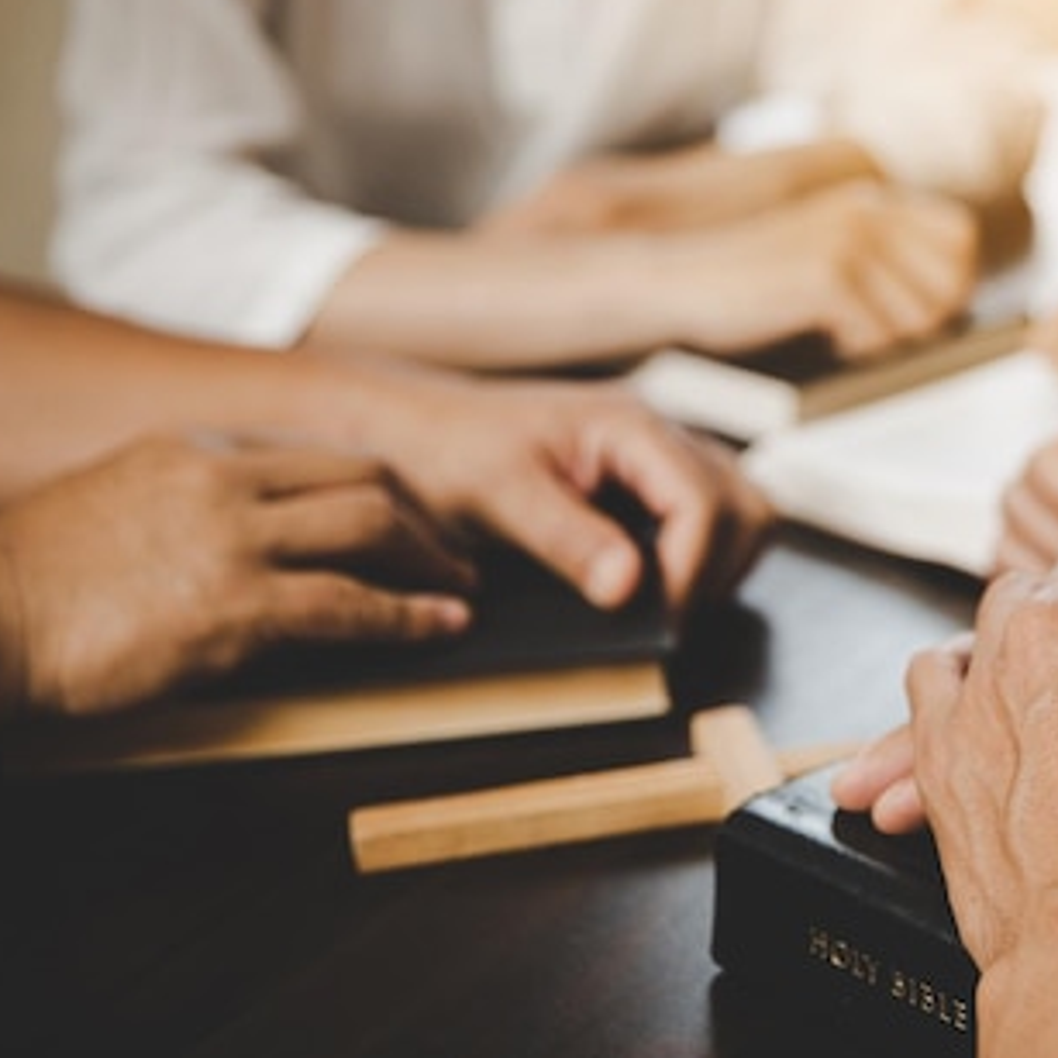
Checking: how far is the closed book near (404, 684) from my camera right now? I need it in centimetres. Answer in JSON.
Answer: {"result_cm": 85.7}
